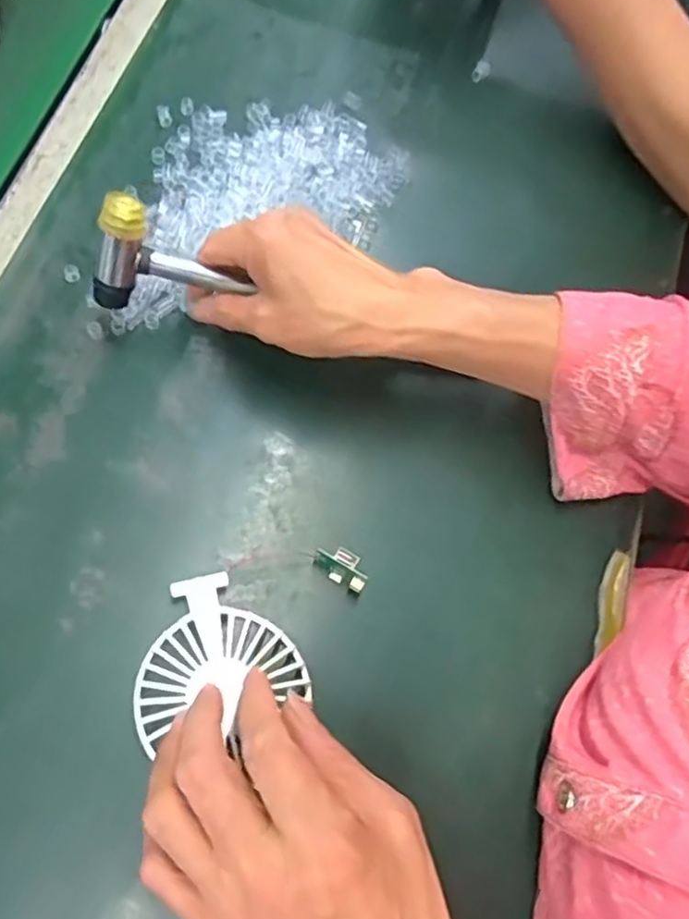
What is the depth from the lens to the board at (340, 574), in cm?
36.2
